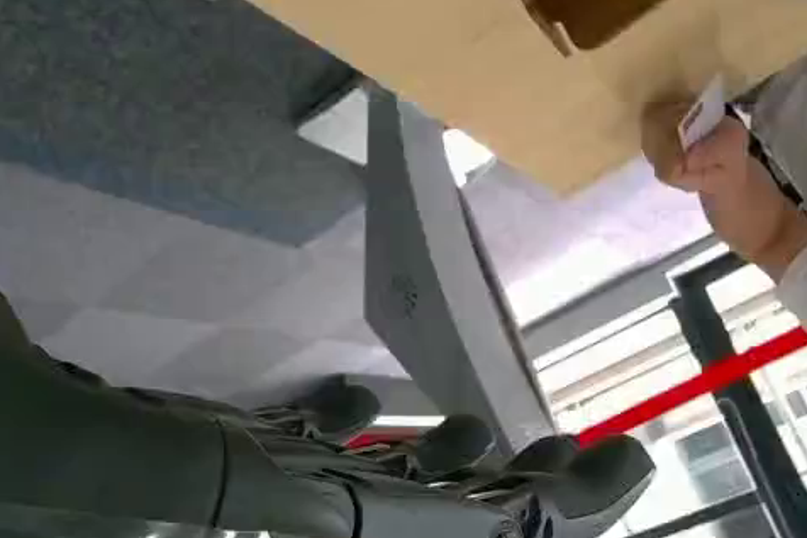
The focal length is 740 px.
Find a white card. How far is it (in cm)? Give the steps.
Position in the image: (704, 116)
Edges: (682, 145), (723, 89)
Size in the image = sqrt((723 - 682)**2 + (145 - 89)**2) = 69 px
Actual size ~ 6.5 cm
Depth = focal length * actual size / size in the image = 740 * 6.5 / 69 = 69.7 cm
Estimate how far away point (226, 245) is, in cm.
212.7
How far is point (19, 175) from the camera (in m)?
1.570
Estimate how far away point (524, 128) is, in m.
0.632
